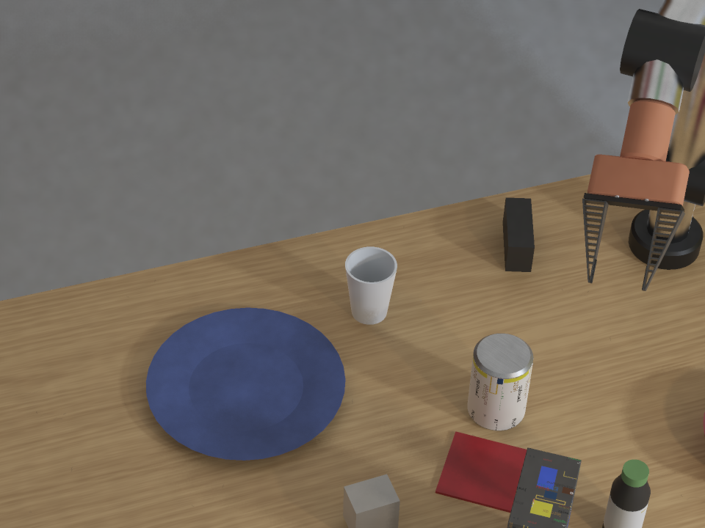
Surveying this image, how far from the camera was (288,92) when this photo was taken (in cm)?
355.9

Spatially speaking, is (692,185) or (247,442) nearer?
(247,442)

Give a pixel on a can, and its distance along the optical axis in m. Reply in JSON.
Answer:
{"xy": [499, 381], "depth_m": 1.901}

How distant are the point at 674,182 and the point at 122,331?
0.769 meters

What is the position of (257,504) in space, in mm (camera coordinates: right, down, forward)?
(-115, 291, 1887)

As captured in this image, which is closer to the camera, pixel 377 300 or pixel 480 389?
pixel 480 389

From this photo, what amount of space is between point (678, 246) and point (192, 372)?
0.693m

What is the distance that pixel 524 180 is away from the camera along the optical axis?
3.366m

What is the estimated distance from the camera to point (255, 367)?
203.4 cm

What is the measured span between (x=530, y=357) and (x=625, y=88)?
1.804m

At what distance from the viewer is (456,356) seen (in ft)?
6.756

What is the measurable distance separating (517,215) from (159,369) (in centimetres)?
54.6

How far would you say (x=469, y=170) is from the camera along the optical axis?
3386mm

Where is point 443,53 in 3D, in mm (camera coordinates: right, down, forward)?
(215, -497, 3673)

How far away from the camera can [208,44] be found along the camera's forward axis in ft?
12.067

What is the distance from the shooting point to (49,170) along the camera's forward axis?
11.020ft

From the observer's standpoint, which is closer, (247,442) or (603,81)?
(247,442)

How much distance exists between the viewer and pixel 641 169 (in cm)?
175.3

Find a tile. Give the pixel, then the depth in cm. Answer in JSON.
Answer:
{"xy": [482, 471], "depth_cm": 192.3}
